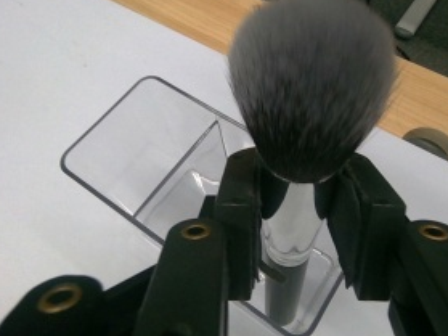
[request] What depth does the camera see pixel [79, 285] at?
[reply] 6.5 cm
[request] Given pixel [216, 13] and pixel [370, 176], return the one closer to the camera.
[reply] pixel [370, 176]
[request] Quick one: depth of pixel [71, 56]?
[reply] 33.3 cm
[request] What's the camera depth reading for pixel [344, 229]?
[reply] 8.5 cm
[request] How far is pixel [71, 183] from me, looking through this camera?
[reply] 27.3 cm
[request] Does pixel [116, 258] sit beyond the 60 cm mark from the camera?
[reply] no
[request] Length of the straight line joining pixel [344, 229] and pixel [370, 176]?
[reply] 1.5 cm
